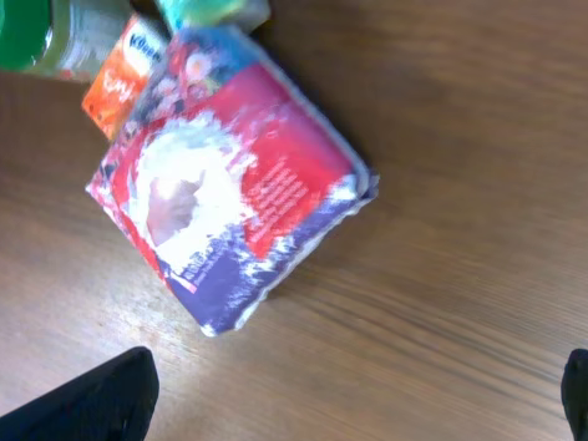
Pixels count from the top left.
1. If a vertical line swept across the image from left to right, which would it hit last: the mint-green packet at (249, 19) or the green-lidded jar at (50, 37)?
the mint-green packet
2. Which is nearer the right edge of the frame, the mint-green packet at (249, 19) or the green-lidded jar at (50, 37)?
the mint-green packet
